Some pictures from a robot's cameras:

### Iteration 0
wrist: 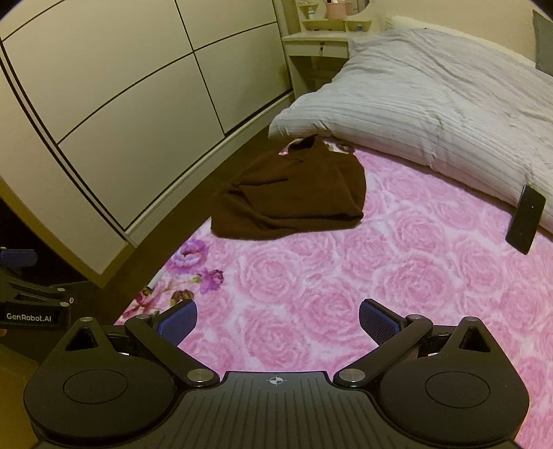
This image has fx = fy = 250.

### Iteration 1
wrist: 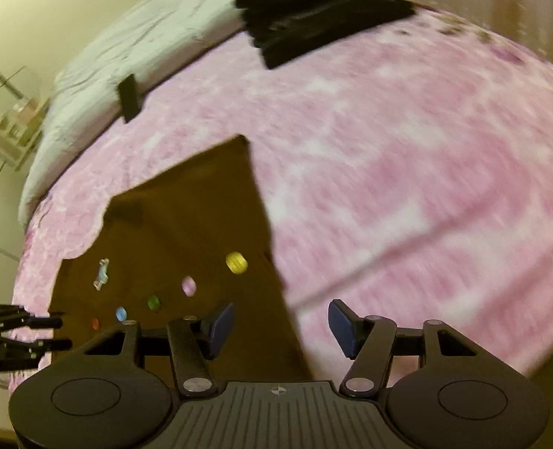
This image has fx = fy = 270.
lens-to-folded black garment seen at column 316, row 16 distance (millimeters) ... 462
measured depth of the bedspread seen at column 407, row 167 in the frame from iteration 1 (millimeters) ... 248
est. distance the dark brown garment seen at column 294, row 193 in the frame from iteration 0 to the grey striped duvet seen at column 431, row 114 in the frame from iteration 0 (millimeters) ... 406
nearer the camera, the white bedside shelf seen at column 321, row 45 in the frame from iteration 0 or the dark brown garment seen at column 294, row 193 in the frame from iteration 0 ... dark brown garment
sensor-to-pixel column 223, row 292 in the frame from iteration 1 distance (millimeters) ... 285
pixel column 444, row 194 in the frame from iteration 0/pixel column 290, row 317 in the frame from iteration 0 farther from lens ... pixel column 444, row 194 in the frame from iteration 0
